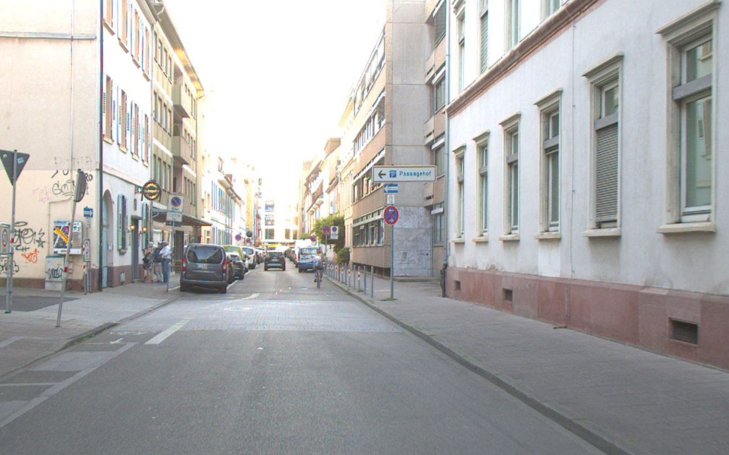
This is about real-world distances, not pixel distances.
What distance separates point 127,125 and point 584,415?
29002 millimetres

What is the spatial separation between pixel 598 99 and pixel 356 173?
48.0 metres

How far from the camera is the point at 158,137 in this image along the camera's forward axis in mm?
43456

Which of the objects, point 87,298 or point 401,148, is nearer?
point 87,298

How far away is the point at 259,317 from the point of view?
20316 mm

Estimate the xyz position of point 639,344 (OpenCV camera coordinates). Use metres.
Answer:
(4.08, 1.65, 13.28)

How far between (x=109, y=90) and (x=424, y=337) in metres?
19.3

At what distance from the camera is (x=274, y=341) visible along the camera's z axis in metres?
15.1

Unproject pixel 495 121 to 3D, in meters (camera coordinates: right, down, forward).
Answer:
(3.32, -2.56, 22.69)

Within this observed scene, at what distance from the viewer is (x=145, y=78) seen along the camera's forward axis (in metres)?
39.0

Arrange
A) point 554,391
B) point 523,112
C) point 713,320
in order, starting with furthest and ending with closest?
point 523,112 > point 713,320 > point 554,391

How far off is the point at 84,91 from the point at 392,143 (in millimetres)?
20594

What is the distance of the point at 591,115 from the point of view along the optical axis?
619 inches

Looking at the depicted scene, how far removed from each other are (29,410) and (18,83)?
2271cm

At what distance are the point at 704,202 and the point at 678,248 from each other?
0.78 m

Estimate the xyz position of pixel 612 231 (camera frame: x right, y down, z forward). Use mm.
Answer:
(3973, 70, 14439)

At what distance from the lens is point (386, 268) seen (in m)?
49.0

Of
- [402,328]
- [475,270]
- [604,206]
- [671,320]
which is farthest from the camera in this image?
[475,270]

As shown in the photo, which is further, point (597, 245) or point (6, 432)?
point (597, 245)

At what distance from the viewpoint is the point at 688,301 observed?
11840 mm

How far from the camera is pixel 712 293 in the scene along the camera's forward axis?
11.3 m

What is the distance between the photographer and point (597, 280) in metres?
15.3

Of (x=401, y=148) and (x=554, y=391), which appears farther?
(x=401, y=148)
